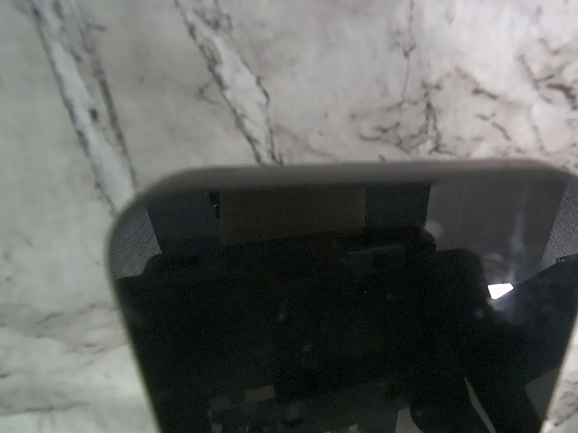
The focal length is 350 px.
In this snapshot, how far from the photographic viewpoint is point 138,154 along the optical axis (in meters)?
0.083

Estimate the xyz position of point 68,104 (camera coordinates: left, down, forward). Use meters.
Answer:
(0.042, -0.020, 0.081)

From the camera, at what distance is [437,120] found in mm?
78

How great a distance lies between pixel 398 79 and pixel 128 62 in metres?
0.055

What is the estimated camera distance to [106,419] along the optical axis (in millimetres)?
98

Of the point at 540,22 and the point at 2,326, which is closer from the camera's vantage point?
the point at 540,22

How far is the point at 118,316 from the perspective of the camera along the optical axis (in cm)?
9.2

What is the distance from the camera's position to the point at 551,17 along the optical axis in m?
0.072

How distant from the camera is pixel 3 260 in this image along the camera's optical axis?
0.089 metres

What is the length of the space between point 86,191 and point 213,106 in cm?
3.2

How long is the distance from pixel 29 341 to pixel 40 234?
0.081ft

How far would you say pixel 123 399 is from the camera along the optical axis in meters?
0.096

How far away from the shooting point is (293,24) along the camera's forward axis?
76mm

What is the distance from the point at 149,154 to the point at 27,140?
22mm

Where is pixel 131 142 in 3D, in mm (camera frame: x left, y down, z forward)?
(31, -14, 82)

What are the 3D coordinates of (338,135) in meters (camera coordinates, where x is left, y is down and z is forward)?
(-0.012, -0.017, 0.080)

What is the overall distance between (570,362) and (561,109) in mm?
71

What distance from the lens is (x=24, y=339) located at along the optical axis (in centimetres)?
9.3

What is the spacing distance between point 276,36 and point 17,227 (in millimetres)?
66
